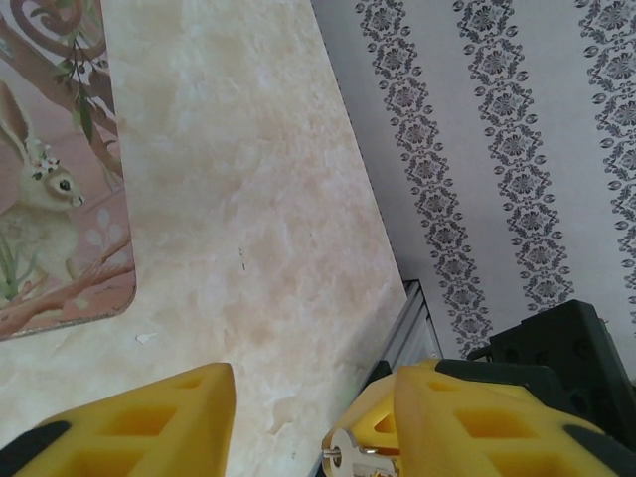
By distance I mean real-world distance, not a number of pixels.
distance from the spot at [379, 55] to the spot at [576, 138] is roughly 306 millimeters
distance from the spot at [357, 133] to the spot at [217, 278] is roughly 426 millimeters
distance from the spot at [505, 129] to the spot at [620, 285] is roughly 283 millimeters
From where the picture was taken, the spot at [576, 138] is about 525 millimeters away.
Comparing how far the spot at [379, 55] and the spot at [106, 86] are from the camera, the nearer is the spot at [106, 86].
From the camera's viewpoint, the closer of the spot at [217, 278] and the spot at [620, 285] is the spot at [217, 278].
